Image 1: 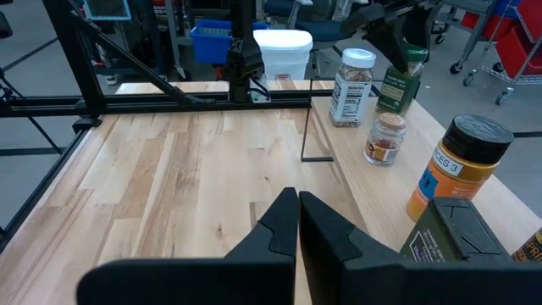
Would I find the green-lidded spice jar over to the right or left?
Right.
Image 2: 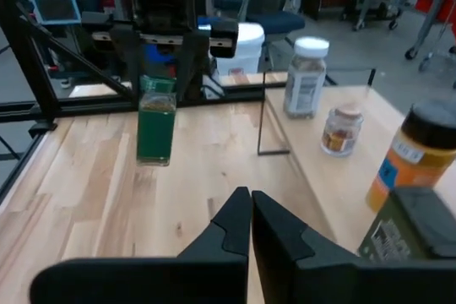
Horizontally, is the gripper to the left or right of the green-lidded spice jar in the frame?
Right.
